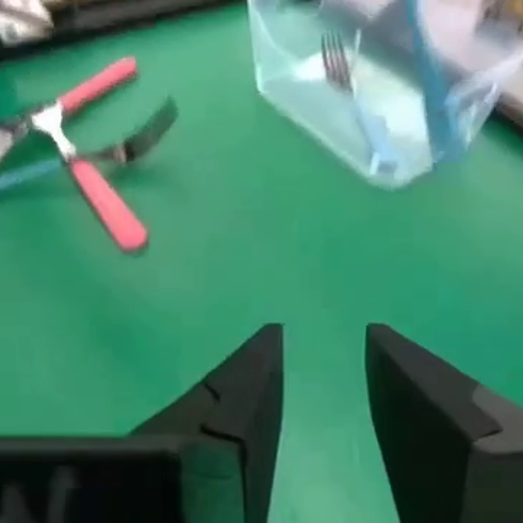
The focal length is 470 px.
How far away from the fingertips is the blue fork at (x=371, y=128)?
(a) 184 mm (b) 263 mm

b

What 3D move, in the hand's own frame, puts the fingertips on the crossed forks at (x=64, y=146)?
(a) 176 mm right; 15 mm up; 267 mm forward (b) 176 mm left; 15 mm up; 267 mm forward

b

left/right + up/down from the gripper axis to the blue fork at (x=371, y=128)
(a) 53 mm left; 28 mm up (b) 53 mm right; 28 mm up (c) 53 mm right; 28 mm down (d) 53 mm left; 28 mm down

b

